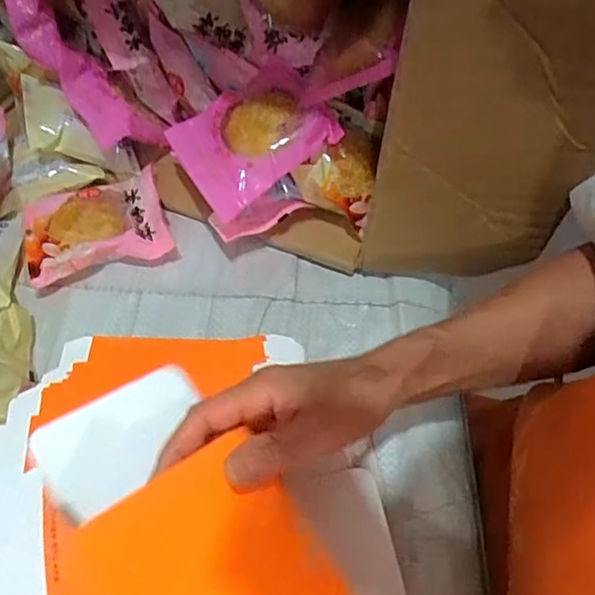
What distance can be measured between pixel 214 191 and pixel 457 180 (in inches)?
7.21

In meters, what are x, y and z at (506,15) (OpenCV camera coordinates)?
(0.106, -0.142, 0.300)

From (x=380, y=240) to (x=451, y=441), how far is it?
0.161 metres

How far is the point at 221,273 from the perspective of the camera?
504 millimetres

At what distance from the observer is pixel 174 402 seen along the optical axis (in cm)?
34.1

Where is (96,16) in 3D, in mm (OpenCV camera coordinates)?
(-175, -244, 507)

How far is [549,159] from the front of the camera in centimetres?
36.6

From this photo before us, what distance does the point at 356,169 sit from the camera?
19.25 inches

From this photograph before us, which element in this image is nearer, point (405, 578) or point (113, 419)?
point (113, 419)

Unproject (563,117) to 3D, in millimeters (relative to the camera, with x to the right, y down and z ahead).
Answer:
(151, -102, 337)

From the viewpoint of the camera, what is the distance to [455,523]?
388 millimetres

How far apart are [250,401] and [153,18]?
0.378m

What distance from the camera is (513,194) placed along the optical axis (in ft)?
1.308

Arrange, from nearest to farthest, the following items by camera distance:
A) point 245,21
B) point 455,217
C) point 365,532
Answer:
point 365,532 → point 455,217 → point 245,21

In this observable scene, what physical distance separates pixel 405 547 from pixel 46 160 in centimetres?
43.5

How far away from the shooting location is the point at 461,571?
0.375 meters

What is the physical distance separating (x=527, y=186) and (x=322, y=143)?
15.9cm

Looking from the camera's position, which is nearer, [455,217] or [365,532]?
[365,532]

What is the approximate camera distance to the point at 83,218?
1.634 feet

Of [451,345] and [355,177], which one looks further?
[355,177]

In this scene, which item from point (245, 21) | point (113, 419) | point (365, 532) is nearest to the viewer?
point (113, 419)

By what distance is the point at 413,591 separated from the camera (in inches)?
14.42

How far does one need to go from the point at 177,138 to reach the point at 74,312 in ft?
0.552
